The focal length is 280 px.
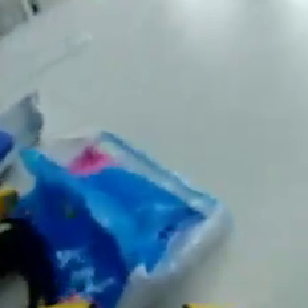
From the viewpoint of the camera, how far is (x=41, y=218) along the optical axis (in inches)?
6.59

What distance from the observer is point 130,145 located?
0.695 feet

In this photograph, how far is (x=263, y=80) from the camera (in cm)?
21.9

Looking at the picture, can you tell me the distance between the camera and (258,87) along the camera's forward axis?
8.47 inches

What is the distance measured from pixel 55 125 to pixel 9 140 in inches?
2.09

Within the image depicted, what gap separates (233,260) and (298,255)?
0.035 metres

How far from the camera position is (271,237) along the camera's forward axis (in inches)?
5.31

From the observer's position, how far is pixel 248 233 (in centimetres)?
14.1

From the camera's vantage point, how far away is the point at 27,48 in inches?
21.50

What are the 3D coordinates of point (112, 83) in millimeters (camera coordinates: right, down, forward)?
(-44, -76, 294)

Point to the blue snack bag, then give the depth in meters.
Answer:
(118, 222), 0.132 meters

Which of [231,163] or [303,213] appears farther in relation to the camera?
[231,163]

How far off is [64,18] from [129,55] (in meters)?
0.401

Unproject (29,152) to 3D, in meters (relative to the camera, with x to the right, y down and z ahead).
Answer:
(-0.081, -0.002, 0.173)

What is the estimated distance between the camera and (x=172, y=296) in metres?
0.131

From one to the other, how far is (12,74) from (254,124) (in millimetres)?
437

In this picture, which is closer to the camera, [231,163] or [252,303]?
[252,303]
